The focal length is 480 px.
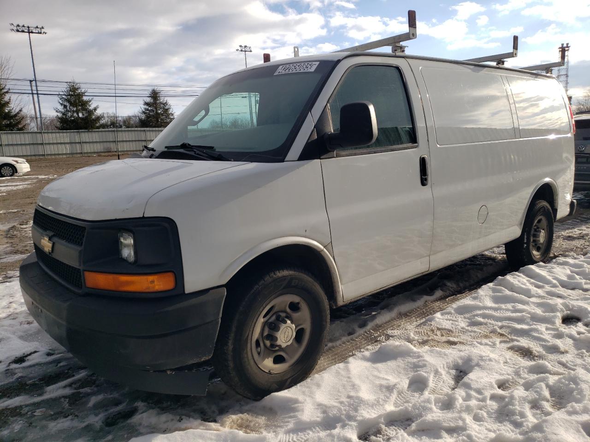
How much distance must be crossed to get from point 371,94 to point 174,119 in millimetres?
1739

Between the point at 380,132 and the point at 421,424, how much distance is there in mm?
1940

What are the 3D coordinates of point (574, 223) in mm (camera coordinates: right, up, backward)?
(4642, -50, -7930)

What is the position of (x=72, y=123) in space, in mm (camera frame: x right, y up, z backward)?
(-21598, 9512, -46375)

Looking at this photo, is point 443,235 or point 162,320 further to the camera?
point 443,235

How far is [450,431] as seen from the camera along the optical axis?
2455 mm

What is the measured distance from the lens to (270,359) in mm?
2854

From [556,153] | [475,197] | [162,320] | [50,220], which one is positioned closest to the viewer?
[162,320]

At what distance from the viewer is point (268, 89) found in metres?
3.46

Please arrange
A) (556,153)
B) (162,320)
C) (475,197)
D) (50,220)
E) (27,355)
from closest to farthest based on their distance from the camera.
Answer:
1. (162,320)
2. (50,220)
3. (27,355)
4. (475,197)
5. (556,153)

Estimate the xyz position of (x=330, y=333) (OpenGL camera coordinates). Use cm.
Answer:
(29, -91, -384)

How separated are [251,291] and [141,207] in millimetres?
740

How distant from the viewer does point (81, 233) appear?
2.60 m

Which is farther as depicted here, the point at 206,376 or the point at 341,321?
the point at 341,321

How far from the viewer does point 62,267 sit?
281 centimetres

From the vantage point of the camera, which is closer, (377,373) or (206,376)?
(206,376)

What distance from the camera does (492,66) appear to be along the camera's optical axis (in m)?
4.80

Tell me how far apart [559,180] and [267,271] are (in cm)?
427

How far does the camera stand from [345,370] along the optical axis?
3117 mm

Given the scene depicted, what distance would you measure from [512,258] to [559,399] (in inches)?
111

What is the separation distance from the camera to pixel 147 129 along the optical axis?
43062 millimetres

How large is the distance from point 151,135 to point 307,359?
4294cm

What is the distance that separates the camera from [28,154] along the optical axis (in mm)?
36406
